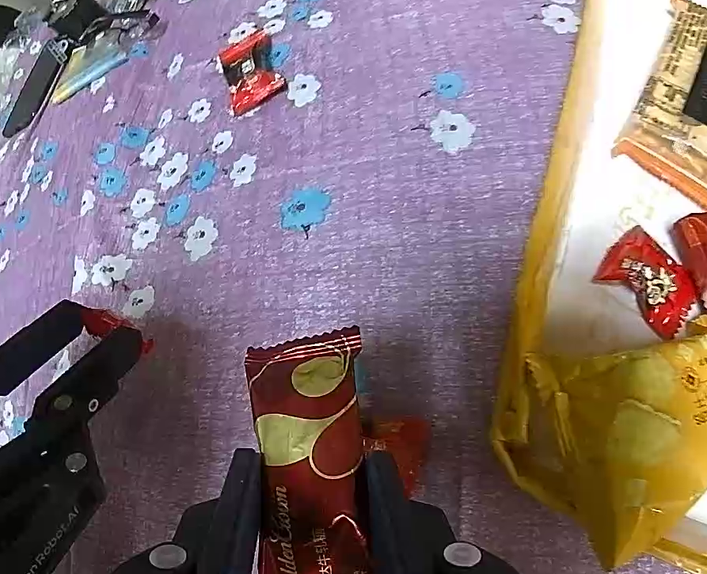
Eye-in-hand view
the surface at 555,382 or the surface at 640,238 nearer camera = The surface at 555,382
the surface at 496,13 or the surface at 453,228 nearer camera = The surface at 453,228
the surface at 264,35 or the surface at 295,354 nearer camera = The surface at 295,354
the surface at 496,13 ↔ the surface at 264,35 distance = 15.3 cm
